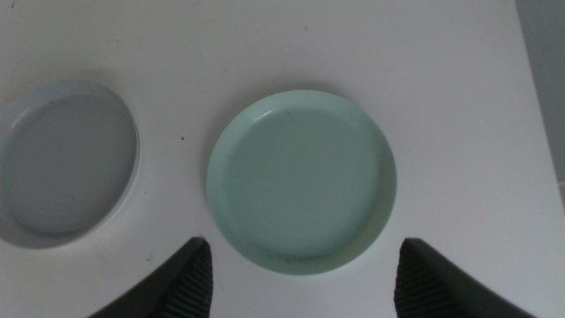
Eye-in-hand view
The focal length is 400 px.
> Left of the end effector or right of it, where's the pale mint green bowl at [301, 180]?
right
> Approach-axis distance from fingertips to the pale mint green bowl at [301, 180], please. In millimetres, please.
265
